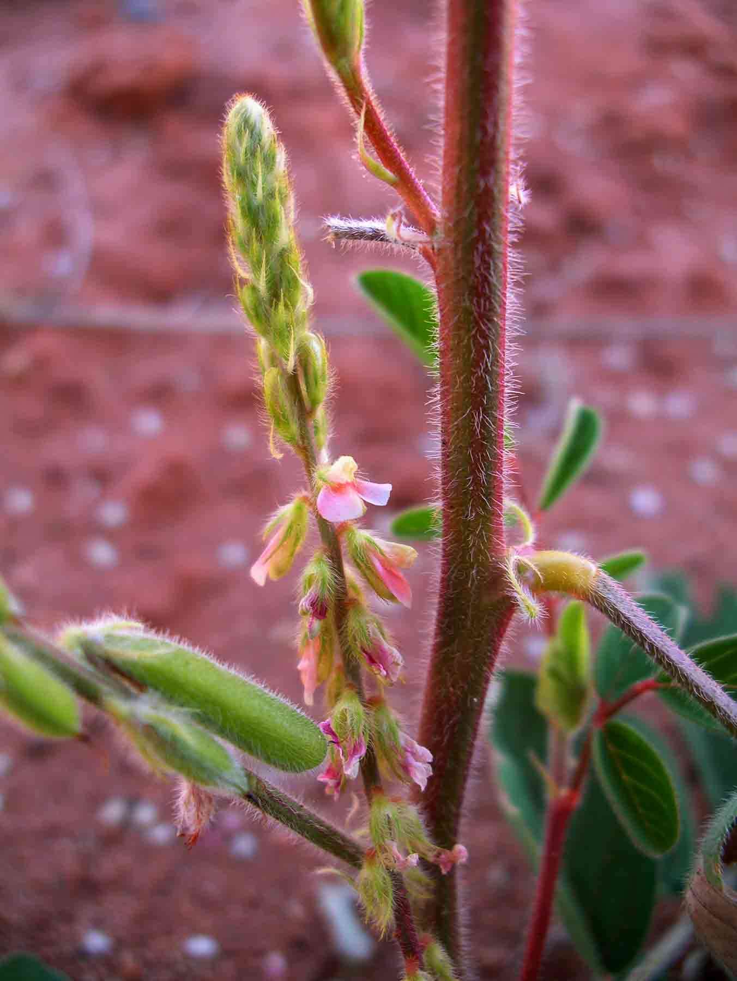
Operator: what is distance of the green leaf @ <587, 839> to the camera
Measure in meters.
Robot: roughly 0.142m
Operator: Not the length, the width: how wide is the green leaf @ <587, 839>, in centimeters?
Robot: roughly 1.0cm
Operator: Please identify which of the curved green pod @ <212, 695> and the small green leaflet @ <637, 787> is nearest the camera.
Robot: the curved green pod
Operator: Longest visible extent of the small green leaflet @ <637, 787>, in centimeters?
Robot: roughly 1.2cm
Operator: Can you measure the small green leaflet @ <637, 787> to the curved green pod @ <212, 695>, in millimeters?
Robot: roughly 43mm
